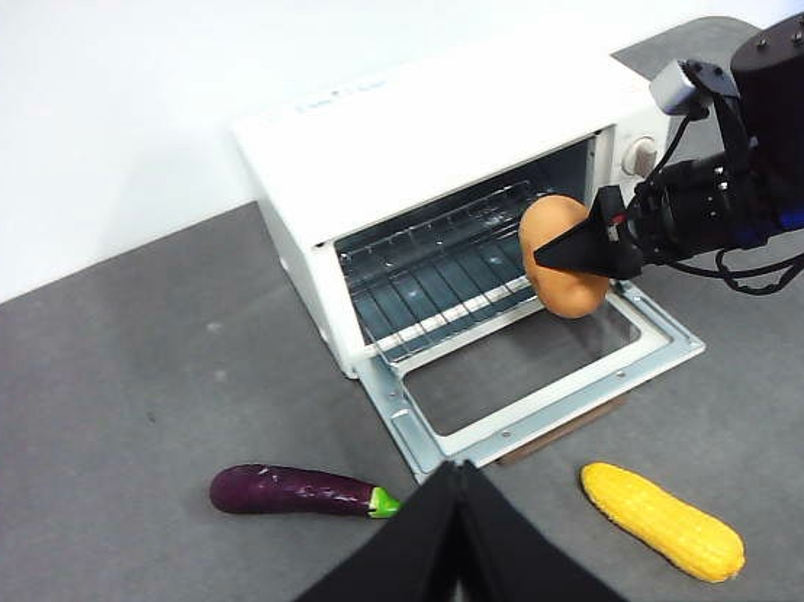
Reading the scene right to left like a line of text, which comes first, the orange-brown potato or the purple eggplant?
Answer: the orange-brown potato
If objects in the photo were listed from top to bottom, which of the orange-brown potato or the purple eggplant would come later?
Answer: the purple eggplant
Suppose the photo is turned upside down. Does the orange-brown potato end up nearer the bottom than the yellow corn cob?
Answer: yes
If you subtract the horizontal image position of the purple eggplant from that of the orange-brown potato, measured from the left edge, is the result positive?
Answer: yes
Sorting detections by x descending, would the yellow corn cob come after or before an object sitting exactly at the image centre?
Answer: before
